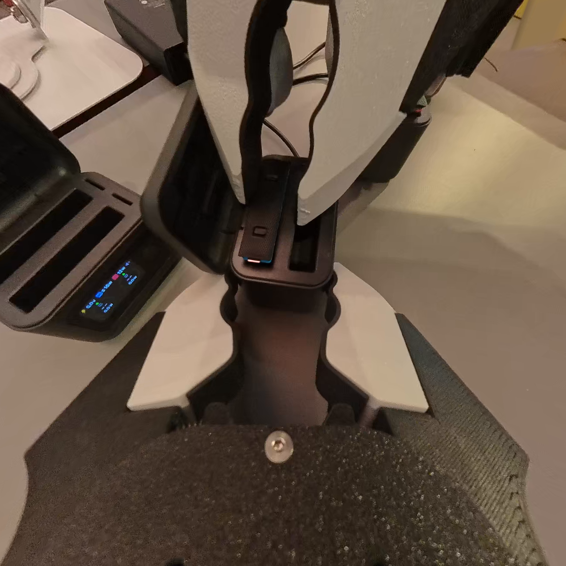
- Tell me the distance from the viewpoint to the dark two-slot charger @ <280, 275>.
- Approx. 105 mm
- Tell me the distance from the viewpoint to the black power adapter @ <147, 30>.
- Approx. 205 mm
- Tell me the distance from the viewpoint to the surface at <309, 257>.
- Approx. 118 mm
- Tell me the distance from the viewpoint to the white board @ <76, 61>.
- Approx. 221 mm
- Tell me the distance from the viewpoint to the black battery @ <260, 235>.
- Approx. 106 mm
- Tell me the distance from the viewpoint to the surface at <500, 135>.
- Approx. 214 mm
